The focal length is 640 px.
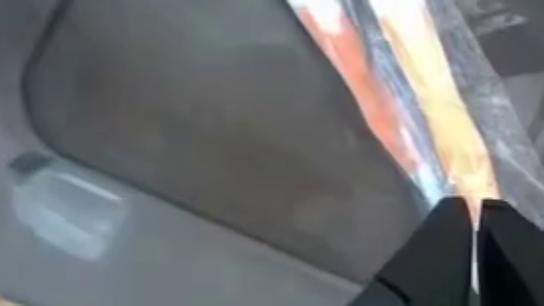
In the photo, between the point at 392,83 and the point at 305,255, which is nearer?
the point at 392,83

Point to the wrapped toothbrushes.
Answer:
(453, 170)

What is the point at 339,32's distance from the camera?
0.19 m

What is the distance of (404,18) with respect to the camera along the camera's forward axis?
0.18 m

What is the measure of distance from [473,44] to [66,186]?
5.17 inches

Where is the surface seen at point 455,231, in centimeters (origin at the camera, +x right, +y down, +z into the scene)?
(2.5, 1.1, 8.6)

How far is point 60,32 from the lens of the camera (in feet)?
0.65

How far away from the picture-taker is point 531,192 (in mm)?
209

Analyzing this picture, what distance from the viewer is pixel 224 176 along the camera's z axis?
204 mm

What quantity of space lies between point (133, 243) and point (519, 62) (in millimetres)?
134

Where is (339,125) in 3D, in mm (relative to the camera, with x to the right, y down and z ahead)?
(21, -9, 203)

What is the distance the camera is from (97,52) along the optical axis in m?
0.20

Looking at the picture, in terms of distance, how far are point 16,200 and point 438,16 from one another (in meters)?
0.14

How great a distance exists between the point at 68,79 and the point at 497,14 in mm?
133

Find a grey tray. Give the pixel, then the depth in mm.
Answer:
(157,95), 200 mm

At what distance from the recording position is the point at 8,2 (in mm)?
195

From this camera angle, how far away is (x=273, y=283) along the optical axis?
208 millimetres
